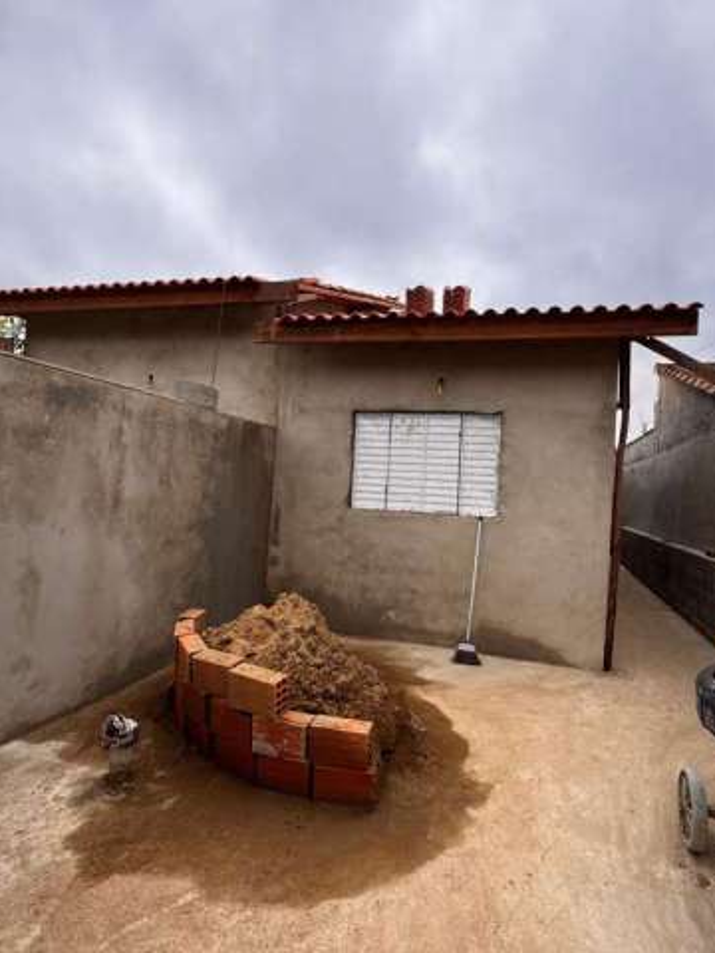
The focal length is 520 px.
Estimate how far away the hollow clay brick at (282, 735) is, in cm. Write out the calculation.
Edge pixels: (251, 735), (308, 735)
Physical size ≈ 31.0 cm
Size in the image = 308 - 251 = 57 px
Depth = focal length * physical size / size in the image = 520 * 31.0 / 57 = 282.8 cm
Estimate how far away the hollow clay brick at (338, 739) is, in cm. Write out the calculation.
Edge pixels: (309, 742), (375, 743)
Physical size ≈ 35.7 cm
Size in the image = sqrt((375 - 309)^2 + (743 - 742)^2) = 66 px
Depth = focal length * physical size / size in the image = 520 * 35.7 / 66 = 281.3 cm
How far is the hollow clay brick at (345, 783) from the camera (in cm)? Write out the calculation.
Edge pixels: (312, 785), (379, 786)
Physical size ≈ 36.6 cm
Size in the image = sqrt((379 - 312)^2 + (786 - 785)^2) = 67 px
Depth = focal length * physical size / size in the image = 520 * 36.6 / 67 = 284.1 cm
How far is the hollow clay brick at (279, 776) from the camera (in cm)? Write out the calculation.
Edge pixels: (255, 771), (309, 779)
Physical size ≈ 30.4 cm
Size in the image = sqrt((309 - 255)^2 + (779 - 771)^2) = 55 px
Depth = focal length * physical size / size in the image = 520 * 30.4 / 55 = 287.4 cm
